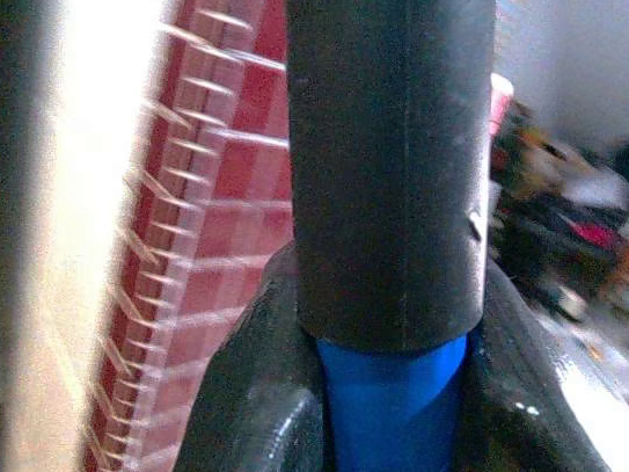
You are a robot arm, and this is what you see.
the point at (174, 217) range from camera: 28.3cm.
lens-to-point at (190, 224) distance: 28.9cm.
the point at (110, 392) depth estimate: 37.3cm.
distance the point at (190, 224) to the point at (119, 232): 8.8cm.
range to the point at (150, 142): 29.5cm.
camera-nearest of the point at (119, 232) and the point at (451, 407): The point at (451, 407).
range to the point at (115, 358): 36.4cm.
